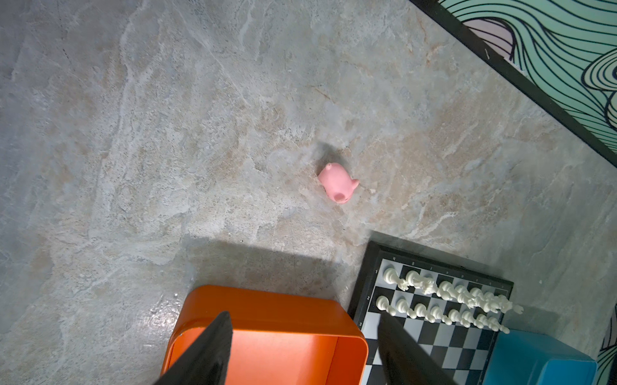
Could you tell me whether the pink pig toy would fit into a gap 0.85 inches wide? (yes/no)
no

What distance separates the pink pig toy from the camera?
Close to 9.0 inches.

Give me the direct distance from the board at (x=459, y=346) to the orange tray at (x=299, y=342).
Around 10.1 inches, point to point.

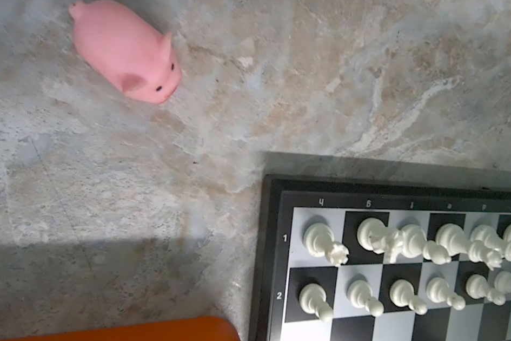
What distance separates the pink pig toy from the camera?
Close to 6.0 inches.

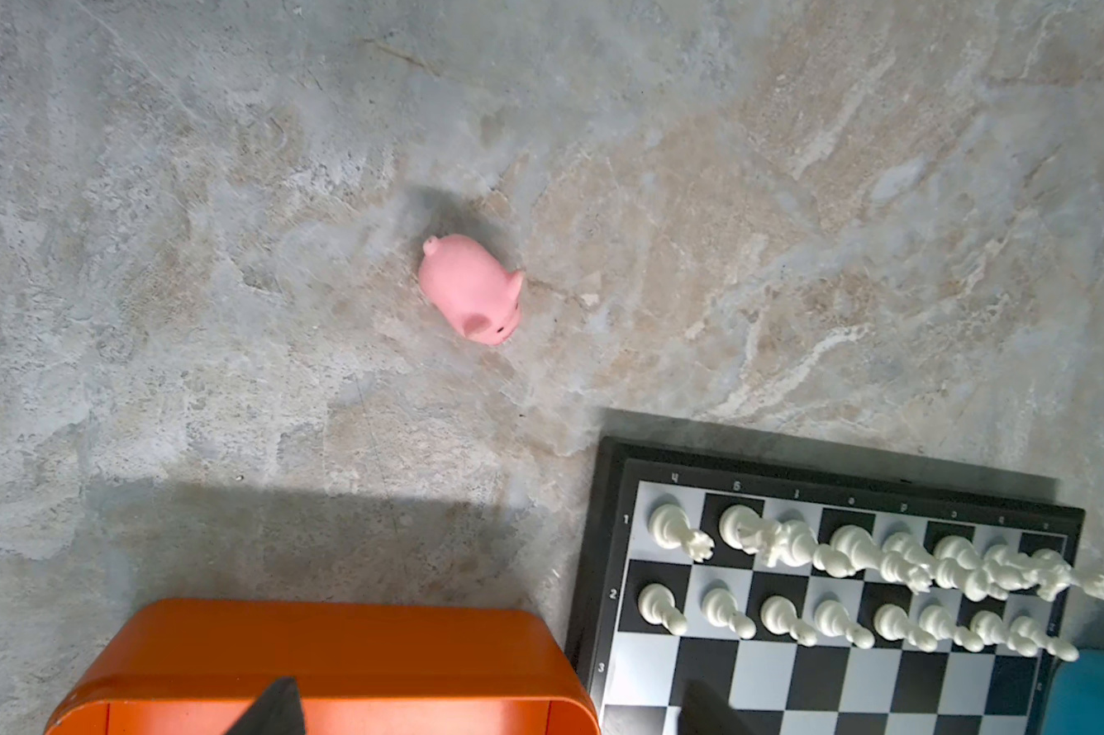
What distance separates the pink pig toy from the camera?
Close to 8.4 inches.

